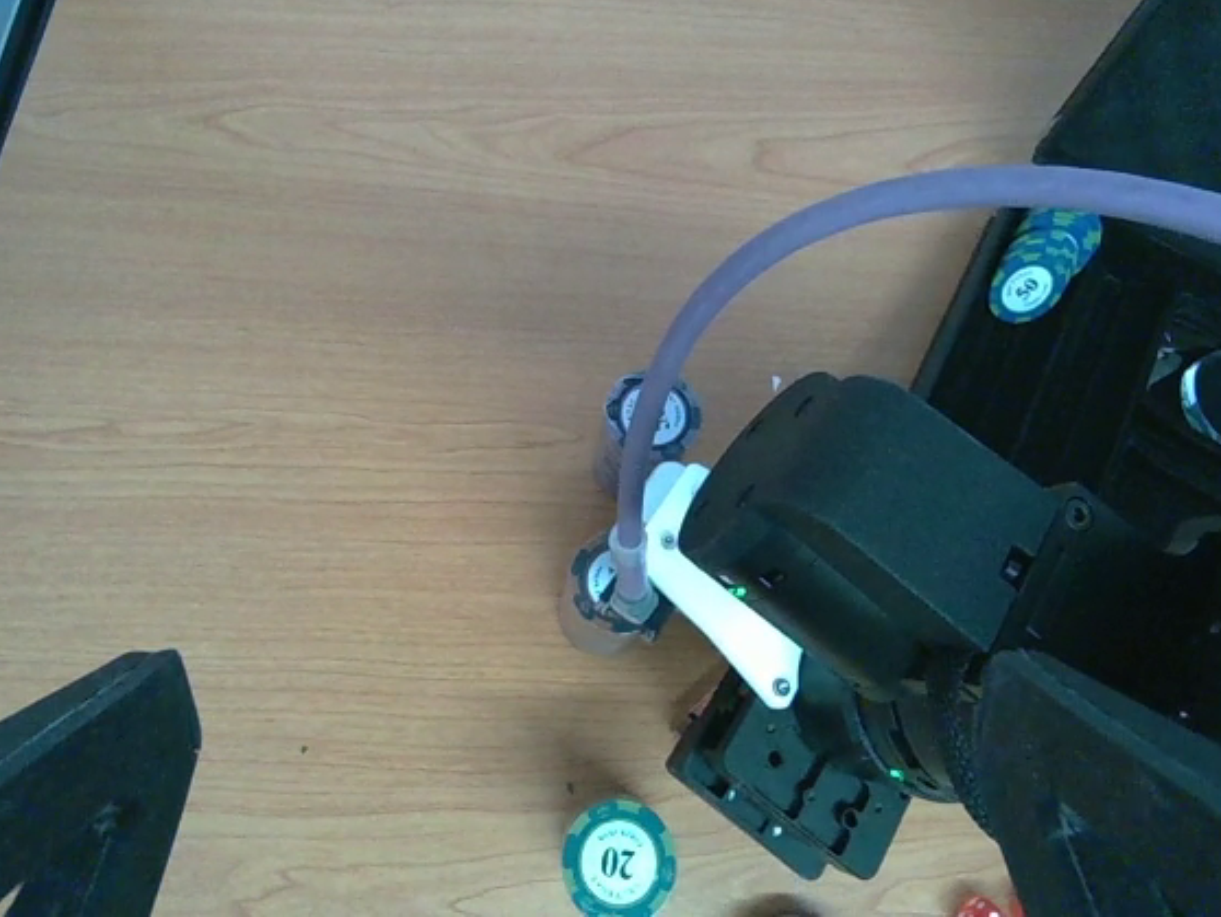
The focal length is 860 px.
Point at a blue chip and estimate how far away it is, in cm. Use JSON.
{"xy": [620, 850], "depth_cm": 29.4}
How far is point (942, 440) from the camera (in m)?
0.174
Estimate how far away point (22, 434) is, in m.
0.404
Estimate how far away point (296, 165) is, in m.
0.470
